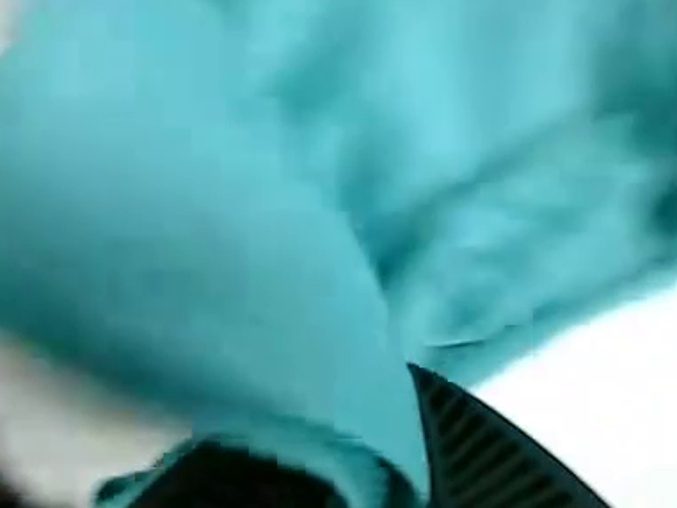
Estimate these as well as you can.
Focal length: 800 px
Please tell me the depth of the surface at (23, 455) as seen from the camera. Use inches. 9.1 inches
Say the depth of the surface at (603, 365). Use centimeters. 20.4 centimeters
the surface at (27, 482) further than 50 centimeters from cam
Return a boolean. false
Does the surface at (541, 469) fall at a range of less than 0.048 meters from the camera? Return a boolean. false
